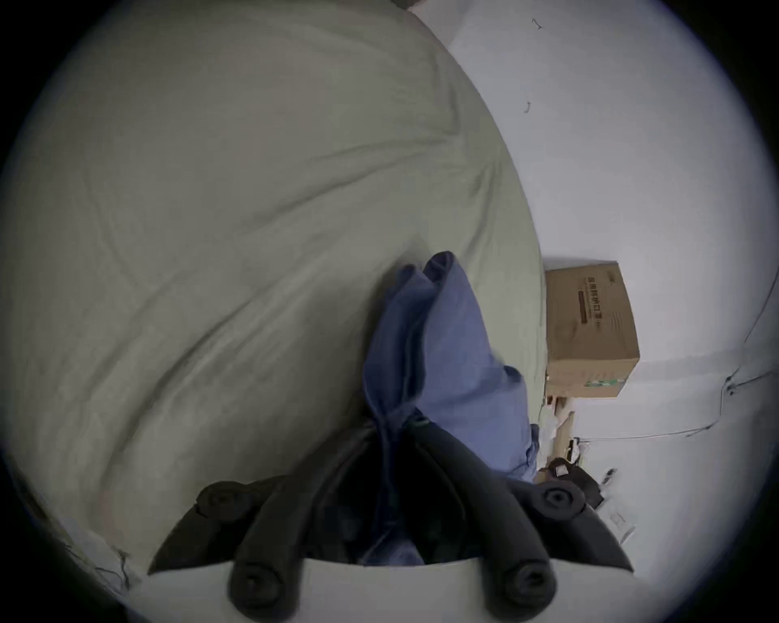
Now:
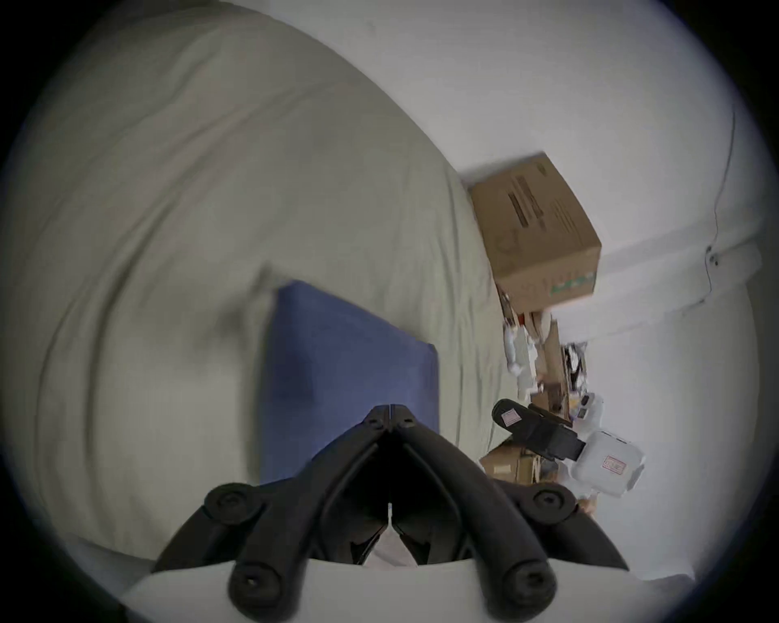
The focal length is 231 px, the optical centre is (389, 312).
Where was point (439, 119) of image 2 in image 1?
[546, 206]
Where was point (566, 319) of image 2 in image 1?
[580, 414]
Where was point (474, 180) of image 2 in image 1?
[552, 266]
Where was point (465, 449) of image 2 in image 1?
hidden
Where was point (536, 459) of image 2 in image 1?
hidden
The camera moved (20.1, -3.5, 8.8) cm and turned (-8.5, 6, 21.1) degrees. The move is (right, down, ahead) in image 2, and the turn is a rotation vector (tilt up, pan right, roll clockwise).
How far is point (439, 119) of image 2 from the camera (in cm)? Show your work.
In image 1: (546, 206)
Lens distortion: too large to triangulate
Estimated depth ≈ 75.2 cm
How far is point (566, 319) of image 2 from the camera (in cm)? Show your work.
In image 1: (580, 414)
Lens distortion: too large to triangulate
Estimated depth ≈ 217.6 cm
